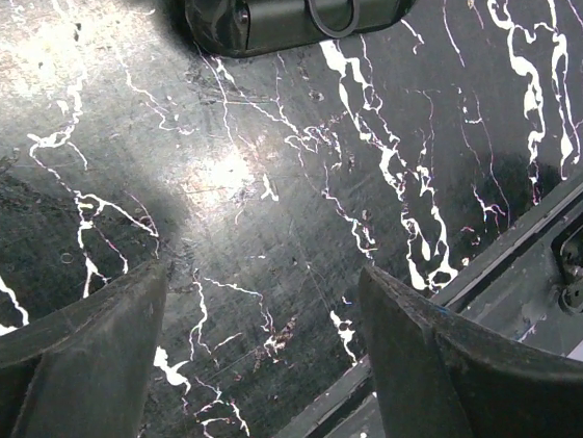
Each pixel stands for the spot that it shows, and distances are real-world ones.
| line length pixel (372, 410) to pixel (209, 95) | 23.0 cm |
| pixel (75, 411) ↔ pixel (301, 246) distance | 18.3 cm |
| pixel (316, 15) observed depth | 20.5 cm |
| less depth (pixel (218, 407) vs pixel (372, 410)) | pixel (218, 407) |
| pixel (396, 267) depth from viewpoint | 29.5 cm |
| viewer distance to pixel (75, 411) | 7.8 cm |
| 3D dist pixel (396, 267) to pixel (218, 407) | 13.9 cm |
